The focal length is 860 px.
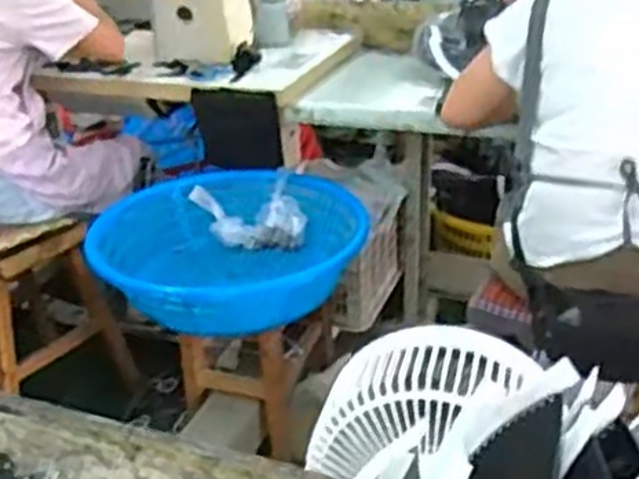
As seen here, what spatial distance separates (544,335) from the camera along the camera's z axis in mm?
1310

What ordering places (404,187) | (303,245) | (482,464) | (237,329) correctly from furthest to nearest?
(404,187) > (303,245) > (237,329) > (482,464)

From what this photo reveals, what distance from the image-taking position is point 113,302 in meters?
2.245

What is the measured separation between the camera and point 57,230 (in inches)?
71.69

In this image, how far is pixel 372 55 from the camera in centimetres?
198.5

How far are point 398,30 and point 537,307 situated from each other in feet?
3.649

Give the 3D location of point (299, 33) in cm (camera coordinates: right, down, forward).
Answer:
(-5.1, -52.9, 220.1)

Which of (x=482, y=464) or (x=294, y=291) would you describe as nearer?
(x=482, y=464)

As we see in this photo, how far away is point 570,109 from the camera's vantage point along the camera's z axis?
4.238ft

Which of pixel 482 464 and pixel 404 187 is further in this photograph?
pixel 404 187

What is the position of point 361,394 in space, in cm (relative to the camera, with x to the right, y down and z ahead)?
(3.6, 13.2, 72.9)

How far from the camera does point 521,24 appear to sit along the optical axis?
1.363 m

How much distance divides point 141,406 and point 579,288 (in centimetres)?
127.6

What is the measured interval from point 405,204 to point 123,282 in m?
0.806

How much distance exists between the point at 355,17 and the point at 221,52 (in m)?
0.440

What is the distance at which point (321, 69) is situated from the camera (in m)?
1.962

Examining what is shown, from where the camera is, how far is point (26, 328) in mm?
2239

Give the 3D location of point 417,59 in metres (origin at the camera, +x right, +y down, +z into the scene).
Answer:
(0.221, -0.403, 1.927)

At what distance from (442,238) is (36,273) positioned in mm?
1184

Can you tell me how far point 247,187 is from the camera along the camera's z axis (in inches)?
75.05

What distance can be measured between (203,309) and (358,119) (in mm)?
556

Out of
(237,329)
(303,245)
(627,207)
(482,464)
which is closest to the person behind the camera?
(482,464)

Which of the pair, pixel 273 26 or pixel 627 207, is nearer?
pixel 627 207
